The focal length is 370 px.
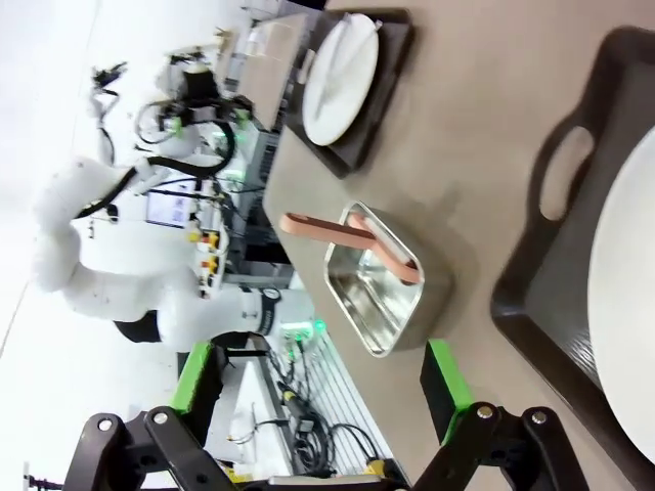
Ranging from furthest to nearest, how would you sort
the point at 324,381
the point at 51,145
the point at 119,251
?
the point at 51,145 → the point at 119,251 → the point at 324,381

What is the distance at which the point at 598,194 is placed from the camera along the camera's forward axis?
0.806ft

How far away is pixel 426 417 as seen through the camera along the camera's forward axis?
394 millimetres

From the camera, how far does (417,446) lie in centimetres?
39.9

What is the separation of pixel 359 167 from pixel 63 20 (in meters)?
4.498

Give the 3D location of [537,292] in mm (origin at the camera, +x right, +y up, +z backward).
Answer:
(186, -35, -293)

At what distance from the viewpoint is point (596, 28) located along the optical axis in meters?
0.231

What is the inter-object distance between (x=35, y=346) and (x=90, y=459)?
10.566 feet

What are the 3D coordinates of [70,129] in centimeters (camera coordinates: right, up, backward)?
(-302.6, 144.9, -342.8)

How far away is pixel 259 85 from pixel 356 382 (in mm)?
1852

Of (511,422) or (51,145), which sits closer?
(511,422)

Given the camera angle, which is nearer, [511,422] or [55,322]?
[511,422]

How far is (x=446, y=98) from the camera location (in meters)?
0.413

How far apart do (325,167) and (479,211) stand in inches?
14.69

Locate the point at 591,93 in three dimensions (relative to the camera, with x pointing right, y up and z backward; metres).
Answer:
(0.223, 0.136, -0.238)

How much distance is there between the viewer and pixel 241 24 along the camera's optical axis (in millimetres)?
3972

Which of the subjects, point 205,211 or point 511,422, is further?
point 205,211

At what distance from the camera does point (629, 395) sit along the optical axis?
18.9 centimetres

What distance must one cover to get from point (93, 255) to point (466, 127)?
3.492 meters

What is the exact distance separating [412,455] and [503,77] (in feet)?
1.473

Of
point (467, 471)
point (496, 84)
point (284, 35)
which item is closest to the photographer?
point (467, 471)

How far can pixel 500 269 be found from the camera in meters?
0.334

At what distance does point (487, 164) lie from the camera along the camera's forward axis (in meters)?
0.356
